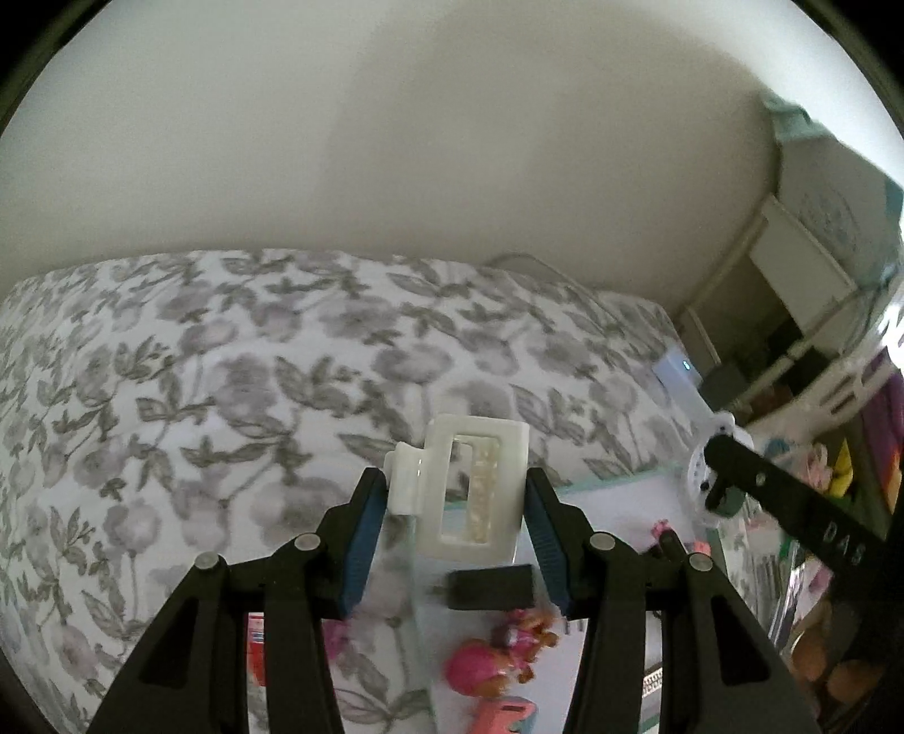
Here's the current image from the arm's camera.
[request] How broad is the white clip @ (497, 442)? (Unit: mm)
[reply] It measures about 45 millimeters.
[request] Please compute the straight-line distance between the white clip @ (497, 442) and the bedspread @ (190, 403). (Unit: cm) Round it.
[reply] Best guess: 27 centimeters.
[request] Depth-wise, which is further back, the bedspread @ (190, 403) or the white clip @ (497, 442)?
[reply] The bedspread lies farther out.
